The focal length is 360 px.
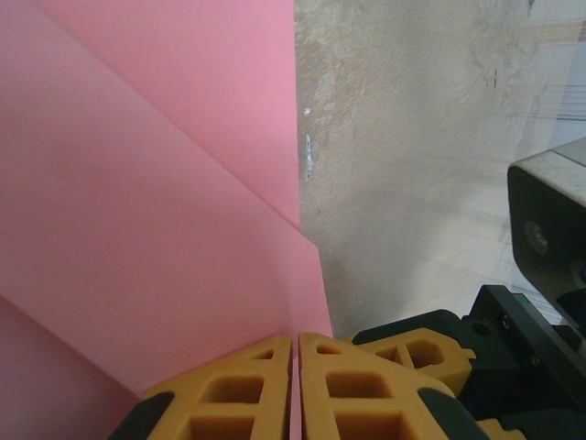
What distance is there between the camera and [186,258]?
0.070 m

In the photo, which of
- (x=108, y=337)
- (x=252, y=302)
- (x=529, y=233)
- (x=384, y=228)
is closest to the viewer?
(x=108, y=337)

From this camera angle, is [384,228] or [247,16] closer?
[247,16]

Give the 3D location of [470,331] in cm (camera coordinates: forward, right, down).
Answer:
(12.4, 6.3, 4.0)

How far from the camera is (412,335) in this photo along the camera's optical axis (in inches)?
4.88

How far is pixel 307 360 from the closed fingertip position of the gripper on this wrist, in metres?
0.020

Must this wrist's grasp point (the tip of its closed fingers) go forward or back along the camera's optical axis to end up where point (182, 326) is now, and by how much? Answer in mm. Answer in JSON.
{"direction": "back", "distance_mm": 21}

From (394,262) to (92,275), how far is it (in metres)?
0.132

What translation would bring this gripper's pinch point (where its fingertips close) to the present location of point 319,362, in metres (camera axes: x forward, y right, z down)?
(-0.020, 0.005, -0.004)

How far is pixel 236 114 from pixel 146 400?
0.057 metres

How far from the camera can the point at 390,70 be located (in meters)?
0.120

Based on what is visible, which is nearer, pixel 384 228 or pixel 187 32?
pixel 187 32

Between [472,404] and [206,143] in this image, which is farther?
[472,404]

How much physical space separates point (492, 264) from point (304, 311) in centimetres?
33.4

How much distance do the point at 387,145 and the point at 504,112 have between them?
181 mm

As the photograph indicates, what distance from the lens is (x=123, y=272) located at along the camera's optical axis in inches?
2.43

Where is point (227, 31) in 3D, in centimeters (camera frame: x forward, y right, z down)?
(6.9, -1.2, -3.6)

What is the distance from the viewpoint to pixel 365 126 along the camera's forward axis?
0.117m

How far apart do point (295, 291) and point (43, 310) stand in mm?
64

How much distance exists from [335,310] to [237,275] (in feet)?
0.202

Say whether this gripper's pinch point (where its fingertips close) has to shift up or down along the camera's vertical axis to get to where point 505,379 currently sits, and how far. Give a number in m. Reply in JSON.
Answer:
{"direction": "down", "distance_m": 0.018}

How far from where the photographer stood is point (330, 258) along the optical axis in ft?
0.391

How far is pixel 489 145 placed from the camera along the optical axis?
0.804ft

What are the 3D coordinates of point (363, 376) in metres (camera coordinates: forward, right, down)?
(0.071, 0.015, 0.032)

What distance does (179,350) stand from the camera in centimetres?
7.3

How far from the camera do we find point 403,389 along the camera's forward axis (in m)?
0.063

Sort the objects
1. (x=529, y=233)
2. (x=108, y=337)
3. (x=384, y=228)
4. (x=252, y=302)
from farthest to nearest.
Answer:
(x=384, y=228) → (x=529, y=233) → (x=252, y=302) → (x=108, y=337)
